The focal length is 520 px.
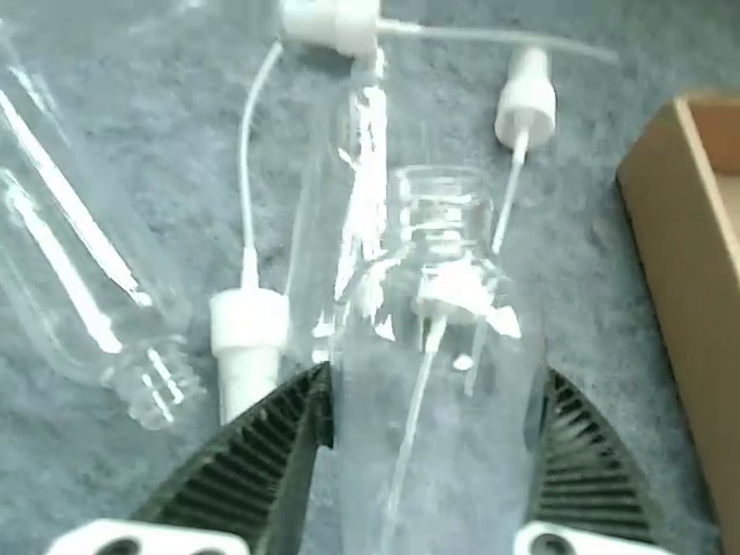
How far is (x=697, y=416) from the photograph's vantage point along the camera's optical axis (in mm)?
179

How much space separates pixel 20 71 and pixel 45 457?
14.5 centimetres

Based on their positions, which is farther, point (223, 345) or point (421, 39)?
point (421, 39)

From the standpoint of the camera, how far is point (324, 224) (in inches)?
7.65

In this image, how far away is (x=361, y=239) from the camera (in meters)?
0.194

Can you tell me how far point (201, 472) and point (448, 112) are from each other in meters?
0.183

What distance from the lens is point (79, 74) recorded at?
202 millimetres

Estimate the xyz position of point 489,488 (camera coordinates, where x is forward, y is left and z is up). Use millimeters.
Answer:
(109, -22, -44)

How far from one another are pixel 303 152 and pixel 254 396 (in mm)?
99

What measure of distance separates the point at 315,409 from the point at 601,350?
0.123 meters

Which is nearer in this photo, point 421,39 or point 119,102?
point 119,102

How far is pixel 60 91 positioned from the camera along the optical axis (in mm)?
198

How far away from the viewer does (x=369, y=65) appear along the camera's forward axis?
0.229m

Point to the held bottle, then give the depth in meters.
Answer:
[435,346], 0.105 meters

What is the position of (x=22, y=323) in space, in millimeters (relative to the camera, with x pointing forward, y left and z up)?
(163, 113, -14)

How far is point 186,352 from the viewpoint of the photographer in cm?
16.8

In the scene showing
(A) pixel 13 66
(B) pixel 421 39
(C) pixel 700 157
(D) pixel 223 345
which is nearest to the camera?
(D) pixel 223 345

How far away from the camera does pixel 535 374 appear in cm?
11.0
